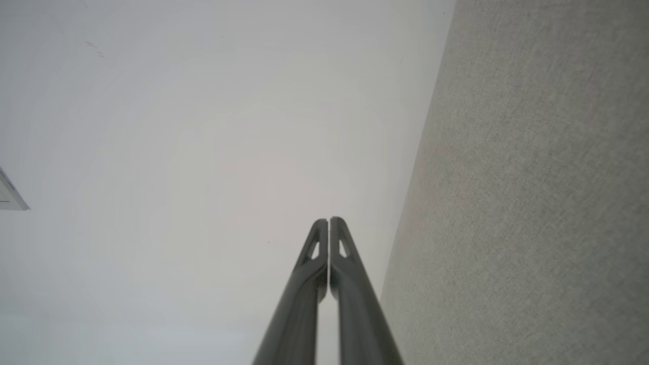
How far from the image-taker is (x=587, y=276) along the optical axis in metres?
0.126

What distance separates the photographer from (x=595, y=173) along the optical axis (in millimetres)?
123

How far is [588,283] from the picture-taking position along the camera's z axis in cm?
12.6

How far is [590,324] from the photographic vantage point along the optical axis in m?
0.124

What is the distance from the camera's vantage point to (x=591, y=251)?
0.125 meters
